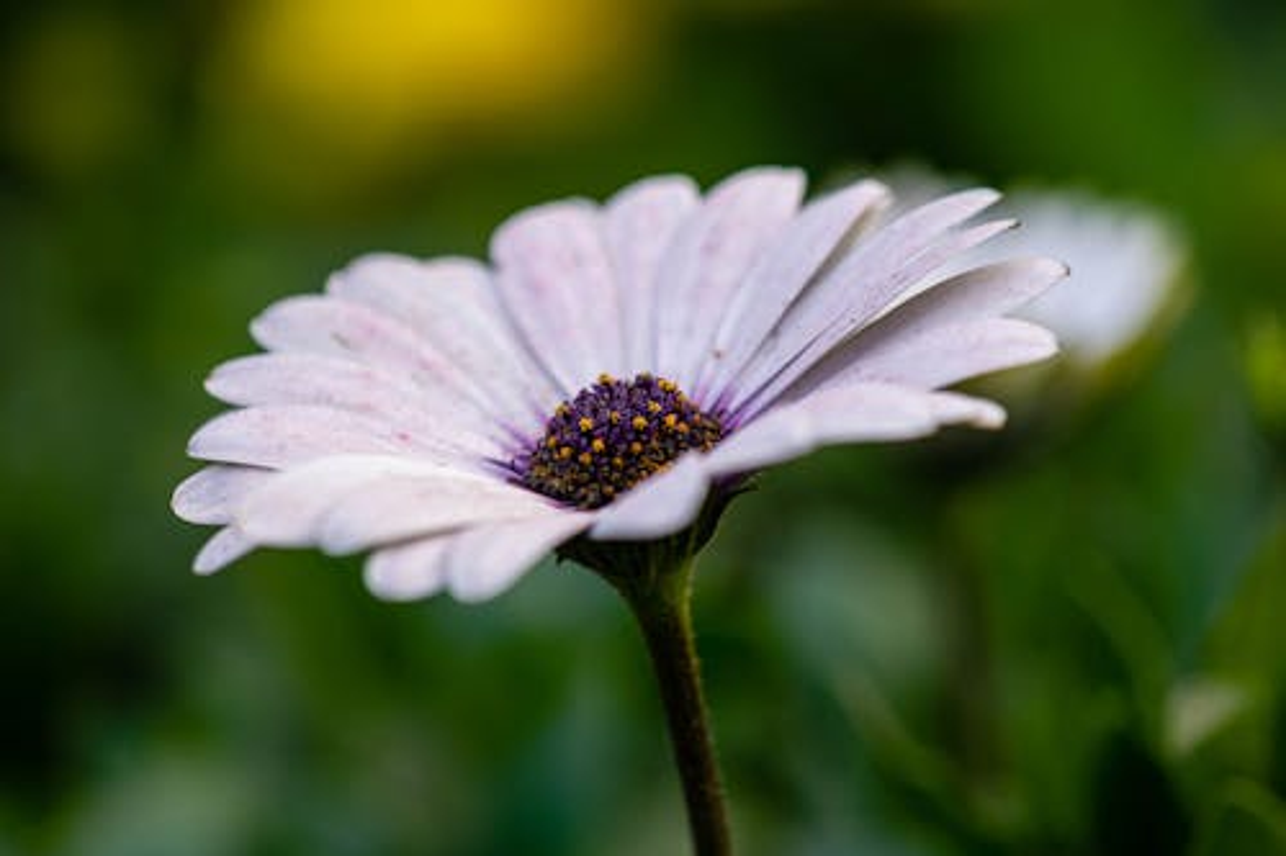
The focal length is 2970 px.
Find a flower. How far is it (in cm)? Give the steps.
Position in the image: (597, 376)
Opposite edges: (181, 484), (1060, 268)
Size in the image = √((1060 − 181)² + (484 − 268)²) = 905 px
Physical size ≈ 6.3 cm
Depth = focal length × physical size / size in the image = 2970 × 6.3 / 905 = 20.7 cm
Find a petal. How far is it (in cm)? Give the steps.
Position in the image: (374, 502)
Opposite edges: (235, 510), (541, 499)
Size in the image = √((541 − 235)² + (510 − 499)²) = 306 px
Physical size ≈ 1.9 cm
Depth = focal length × physical size / size in the image = 2970 × 1.9 / 306 = 18.4 cm
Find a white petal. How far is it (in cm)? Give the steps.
Position in the image: (844, 422)
Opposite edges: (708, 456), (994, 404)
Size in the image = √((994 − 708)² + (456 − 404)²) = 291 px
Physical size ≈ 1.7 cm
Depth = focal length × physical size / size in the image = 2970 × 1.7 / 291 = 17.4 cm
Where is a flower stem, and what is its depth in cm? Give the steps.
Position in the image: (682, 695)
Opposite edges: (654, 569), (716, 854)
Size in the image = √((716 − 654)² + (854 − 569)²) = 292 px
Physical size ≈ 1.9 cm
Depth = focal length × physical size / size in the image = 2970 × 1.9 / 292 = 19.3 cm
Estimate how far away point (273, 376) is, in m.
0.204
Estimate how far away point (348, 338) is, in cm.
21.4
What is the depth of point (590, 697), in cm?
26.5
